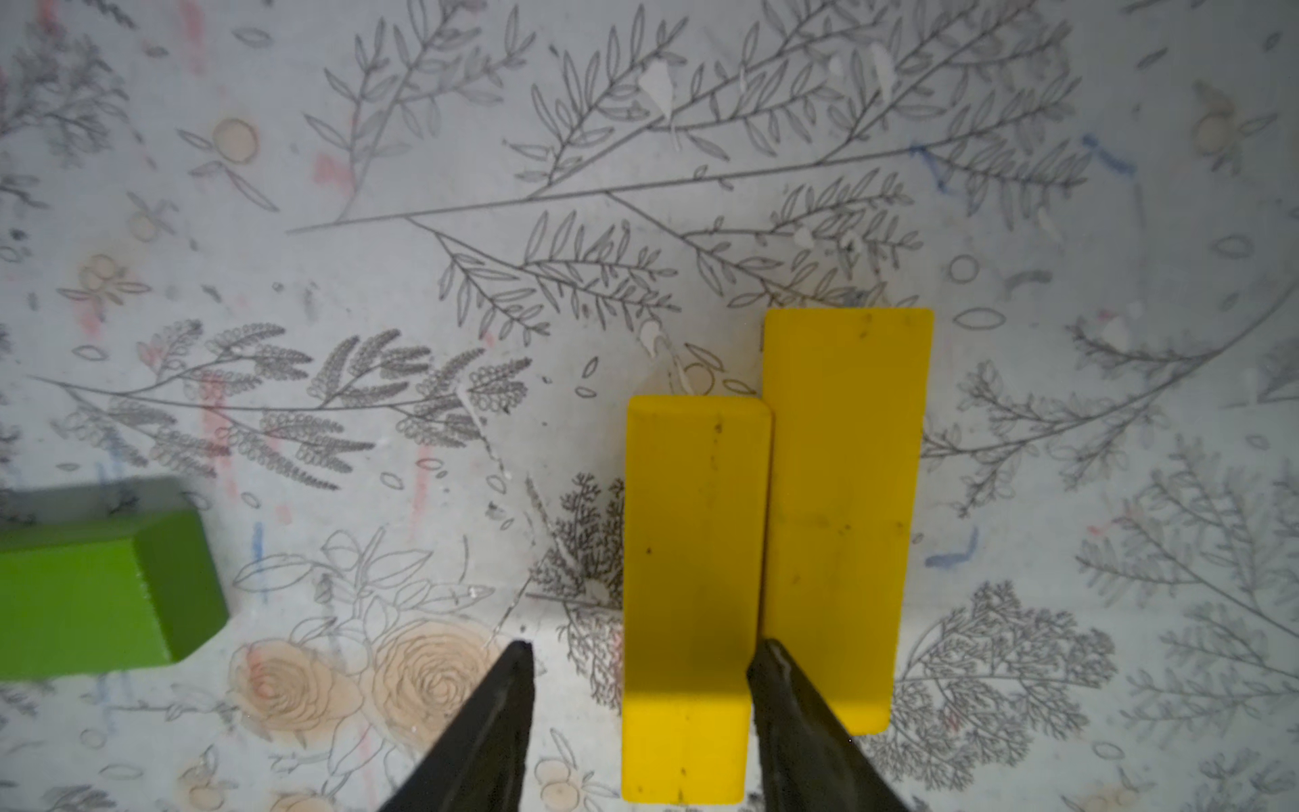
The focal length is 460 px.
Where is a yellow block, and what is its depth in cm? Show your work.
Position in the image: (691, 526)
Endpoints: (624, 598), (760, 601)
Size in the image = sqrt((760 - 624)**2 + (601 - 598)**2) = 136 px
True size ~ 3.0 cm
Depth = focal length * true size / size in the image = 460 * 3.0 / 136 = 10.1 cm
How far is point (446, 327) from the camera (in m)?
0.102
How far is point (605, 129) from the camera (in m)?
0.095
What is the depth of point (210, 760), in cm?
12.4
